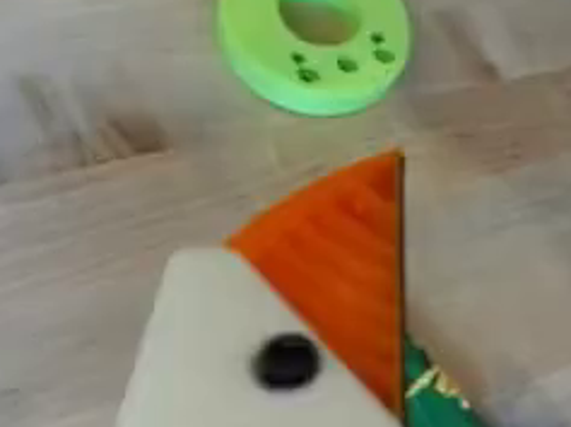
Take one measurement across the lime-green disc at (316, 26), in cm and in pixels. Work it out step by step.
Physical size ≈ 8.7 cm
Opposite edges: (220, 26), (408, 26)
Size in pixels = 408 - 220 = 188 px
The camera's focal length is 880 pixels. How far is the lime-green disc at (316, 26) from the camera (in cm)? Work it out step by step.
Depth = focal length × physical size / size in pixels = 880 × 8.7 / 188 = 40.7 cm
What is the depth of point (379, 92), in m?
0.403
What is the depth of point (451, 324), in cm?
37.3
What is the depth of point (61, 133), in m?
0.357
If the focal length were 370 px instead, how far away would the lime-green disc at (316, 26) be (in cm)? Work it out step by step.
Depth = focal length × physical size / size in pixels = 370 × 8.7 / 188 = 17.1 cm
